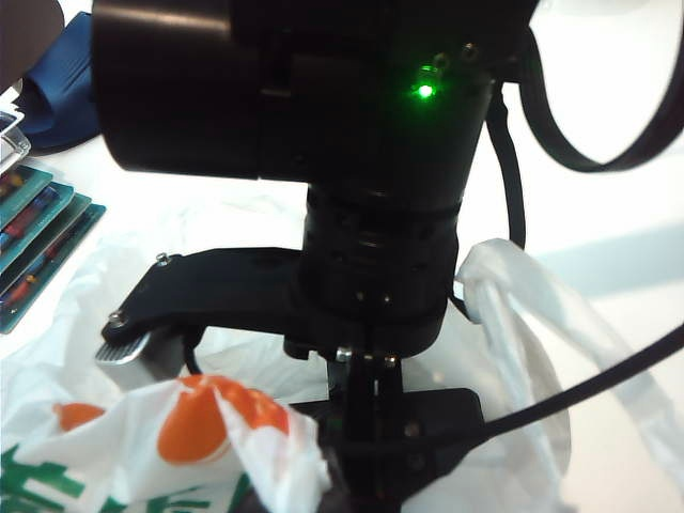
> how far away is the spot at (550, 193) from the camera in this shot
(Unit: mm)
Depth: 343 millimeters.
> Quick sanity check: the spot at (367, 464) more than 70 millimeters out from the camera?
yes
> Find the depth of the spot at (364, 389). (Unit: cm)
About 16.7 centimeters.
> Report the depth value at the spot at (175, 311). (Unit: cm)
The camera is 18.2 centimeters from the spot at (175, 311).
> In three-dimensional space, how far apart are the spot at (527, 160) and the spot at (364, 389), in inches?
Close to 10.3 inches.
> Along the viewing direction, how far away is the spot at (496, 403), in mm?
269 millimeters, roughly.
